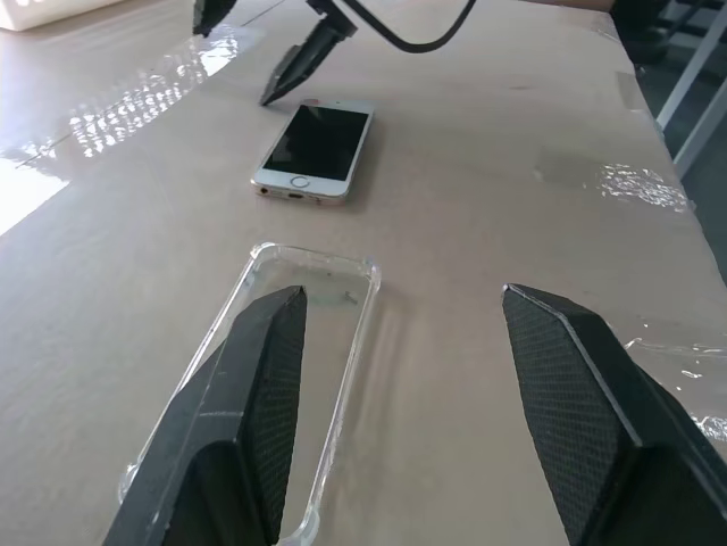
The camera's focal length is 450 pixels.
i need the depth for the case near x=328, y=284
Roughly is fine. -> 8 inches
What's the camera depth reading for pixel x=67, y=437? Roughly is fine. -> 6 inches
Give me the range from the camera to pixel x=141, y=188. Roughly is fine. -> 10 inches
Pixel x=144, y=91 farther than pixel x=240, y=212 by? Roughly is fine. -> 4 inches
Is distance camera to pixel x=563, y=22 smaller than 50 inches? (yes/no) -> yes
